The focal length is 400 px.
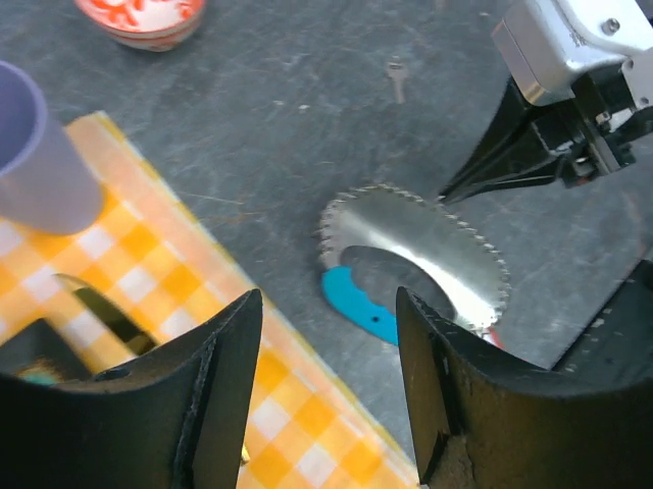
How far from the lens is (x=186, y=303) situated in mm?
334

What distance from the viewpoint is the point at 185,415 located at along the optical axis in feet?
0.237

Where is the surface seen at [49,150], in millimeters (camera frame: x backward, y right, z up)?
(-241, -172, 58)

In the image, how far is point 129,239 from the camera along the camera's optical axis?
34.1 cm

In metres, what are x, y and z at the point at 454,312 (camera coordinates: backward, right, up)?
(-0.368, 0.113, -0.061)

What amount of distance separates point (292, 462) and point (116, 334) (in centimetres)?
17.3

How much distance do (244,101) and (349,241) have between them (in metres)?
0.179

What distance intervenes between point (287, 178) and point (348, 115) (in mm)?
97

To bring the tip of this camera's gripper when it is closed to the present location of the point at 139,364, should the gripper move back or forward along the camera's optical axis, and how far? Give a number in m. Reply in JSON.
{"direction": "back", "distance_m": 0.070}

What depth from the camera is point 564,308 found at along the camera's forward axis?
39.2cm

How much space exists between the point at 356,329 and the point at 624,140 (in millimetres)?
238

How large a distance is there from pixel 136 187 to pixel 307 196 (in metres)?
0.154

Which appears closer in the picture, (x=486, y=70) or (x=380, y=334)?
(x=380, y=334)

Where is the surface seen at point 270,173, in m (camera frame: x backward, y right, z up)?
(-0.383, -0.059, 0.069)

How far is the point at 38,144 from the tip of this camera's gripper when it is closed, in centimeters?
20.1

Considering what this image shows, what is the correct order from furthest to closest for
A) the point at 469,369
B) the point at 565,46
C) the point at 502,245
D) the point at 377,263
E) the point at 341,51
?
the point at 341,51 > the point at 502,245 > the point at 377,263 > the point at 565,46 > the point at 469,369

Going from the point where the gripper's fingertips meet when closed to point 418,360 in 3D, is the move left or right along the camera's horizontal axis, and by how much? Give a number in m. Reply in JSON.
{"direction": "right", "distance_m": 0.025}

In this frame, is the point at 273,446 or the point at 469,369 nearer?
the point at 469,369

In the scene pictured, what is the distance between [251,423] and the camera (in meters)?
0.317

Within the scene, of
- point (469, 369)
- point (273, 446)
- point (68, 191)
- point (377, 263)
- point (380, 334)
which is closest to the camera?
point (469, 369)

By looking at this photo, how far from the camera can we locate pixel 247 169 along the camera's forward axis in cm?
38.0

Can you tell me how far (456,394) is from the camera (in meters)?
0.077

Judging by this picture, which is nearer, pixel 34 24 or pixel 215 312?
pixel 215 312

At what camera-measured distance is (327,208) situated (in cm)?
37.0

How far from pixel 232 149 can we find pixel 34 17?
0.236 meters

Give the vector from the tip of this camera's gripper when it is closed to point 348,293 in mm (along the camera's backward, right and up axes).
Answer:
(-200, 16, -23)

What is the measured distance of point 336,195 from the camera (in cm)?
38.7
